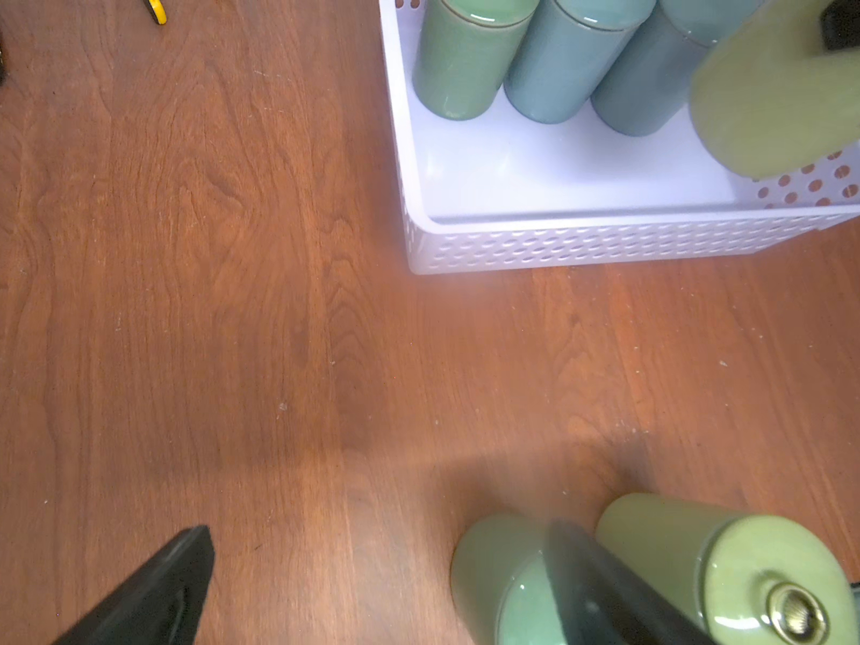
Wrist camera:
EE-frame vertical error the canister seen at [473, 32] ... up: 15 centimeters
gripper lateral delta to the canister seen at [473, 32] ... right: 6 centimeters
